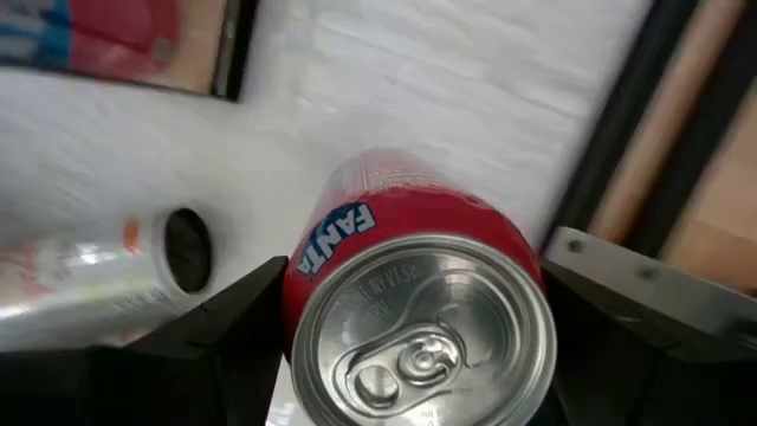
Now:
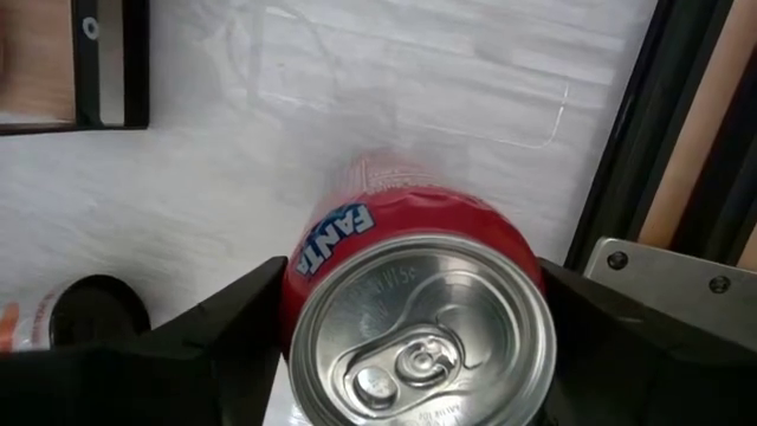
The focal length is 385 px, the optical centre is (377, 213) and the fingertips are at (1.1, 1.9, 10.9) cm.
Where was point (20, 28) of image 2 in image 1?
[186, 23]
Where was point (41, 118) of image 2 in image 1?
[185, 86]
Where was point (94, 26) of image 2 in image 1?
[230, 28]
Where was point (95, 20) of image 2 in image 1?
[230, 25]
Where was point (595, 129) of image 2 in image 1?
[569, 147]
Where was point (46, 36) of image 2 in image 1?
[202, 32]
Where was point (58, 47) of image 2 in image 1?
[204, 39]
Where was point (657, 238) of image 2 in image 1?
[607, 230]
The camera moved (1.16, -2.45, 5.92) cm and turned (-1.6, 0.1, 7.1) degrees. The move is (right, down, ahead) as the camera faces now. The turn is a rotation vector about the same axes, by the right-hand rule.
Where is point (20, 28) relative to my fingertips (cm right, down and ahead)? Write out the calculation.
Match in image 1: (186, 23)
Lens distortion: small
Without the rotation = (186, 23) rotated by (1.6, -0.1, -7.1) degrees = (160, 35)
Disparity in x = 160 - 20 = 140 px
Pixels from centre = 160 - 377 = -217 px
Depth = (focal length * move right - pixels from centre * move ahead) / disparity = (385 * 1.16 - (-217) * 5.92) / 140 = (446.6 - (-1284.64)) / 140 = 1731.24 / 140 = 12.4 cm
Right of the camera = (x - centre x) * depth / focal length = (20 - 377) * 12.4 / 385 = -11.5 cm
Down from the camera = (y - centre y) * depth / focal length = (28 - 213) * 12.4 / 385 = -6.0 cm
Offset = (right, down, depth) - fingertips = (-11.5, -6.0, 12.4) - (1.1, 1.9, 10.9) = (-12.6, -7.9, 1.5) cm
Between the fingers? no
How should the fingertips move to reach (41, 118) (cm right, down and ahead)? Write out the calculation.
Match in image 1: (185, 86)
Lens distortion: small
Without the rotation = (185, 86) rotated by (1.6, -0.1, -7.1) degrees = (167, 99)
Disparity in x = 167 - 41 = 126 px
Pixels from centre = 167 - 377 = -210 px
Depth = (focal length * move right - pixels from centre * move ahead) / disparity = (385 * 1.16 - (-210) * 5.92) / 126 = (446.6 - (-1243.2)) / 126 = 1689.8 / 126 = 13.4 cm
Right of the camera = (x - centre x) * depth / focal length = (41 - 377) * 13.4 / 385 = -11.7 cm
Down from the camera = (y - centre y) * depth / focal length = (118 - 213) * 13.4 / 385 = -3.3 cm
Offset = (right, down, depth) - fingertips = (-11.7, -3.3, 13.4) - (1.1, 1.9, 10.9) = (-12.8, -5.2, 2.5) cm
Between the fingers? no
